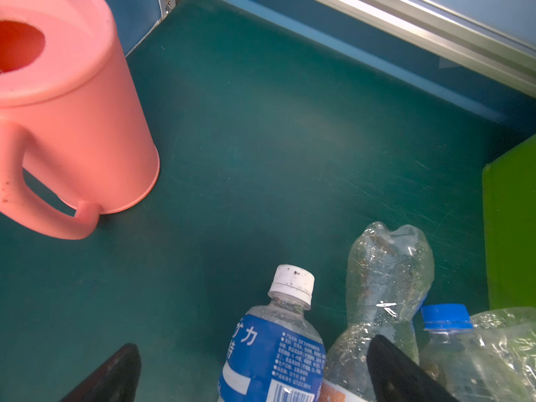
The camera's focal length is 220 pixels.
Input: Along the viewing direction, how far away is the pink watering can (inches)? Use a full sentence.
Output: The pink watering can appears at a camera distance of 4.0 inches.
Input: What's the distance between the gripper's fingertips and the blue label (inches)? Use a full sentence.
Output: Right now, the blue label is 1.7 inches from the gripper tips.
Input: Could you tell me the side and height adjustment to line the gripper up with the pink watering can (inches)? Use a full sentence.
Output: The gripper is lined up with the pink watering can once it moves 3.8 inches left and 3.8 inches up.
